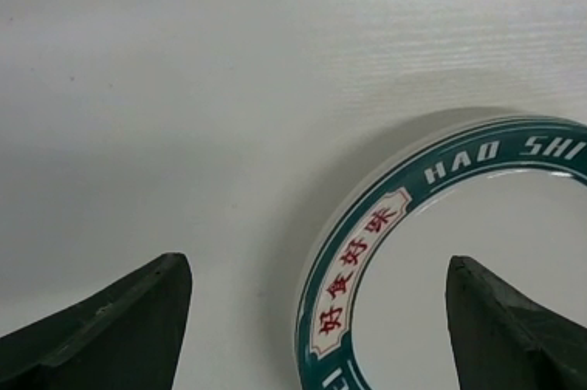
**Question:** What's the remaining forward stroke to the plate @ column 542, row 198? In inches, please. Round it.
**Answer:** 4 inches

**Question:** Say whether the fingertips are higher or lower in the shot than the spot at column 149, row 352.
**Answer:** higher

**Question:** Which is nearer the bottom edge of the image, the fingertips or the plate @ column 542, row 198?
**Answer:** the fingertips

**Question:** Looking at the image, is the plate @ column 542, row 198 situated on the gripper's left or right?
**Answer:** right

